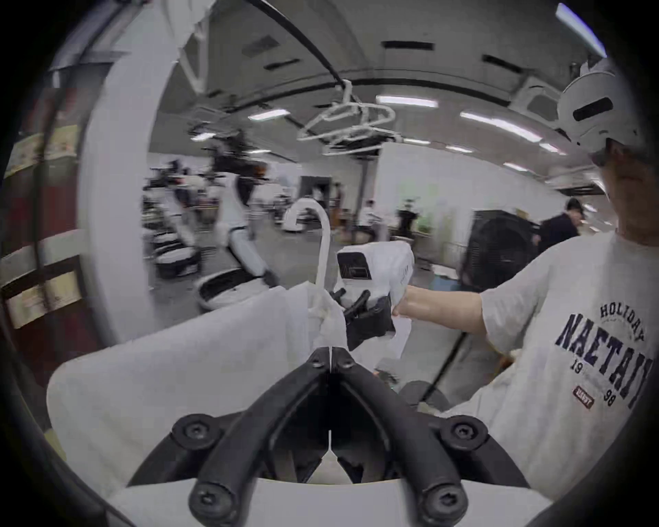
- Give me the range from the camera to point (252, 114). Roughly is fine.
- 424 cm
- Give me the range from the camera to point (263, 97). Roughly is fine.
- 364 cm
- Give me the range from the camera to point (393, 191). Roughly is fine.
- 432 cm
- Give me the range from the camera to point (189, 258). Roughly is fine.
- 214 cm
- Give me the range from the camera to point (180, 200). Roughly is fine.
- 201 cm
- Give me the range from the camera to point (350, 192). Roughly is fine.
- 602 cm
- Compute the depth of point (469, 180) in camera coordinates. Roughly is fine.
- 348 cm
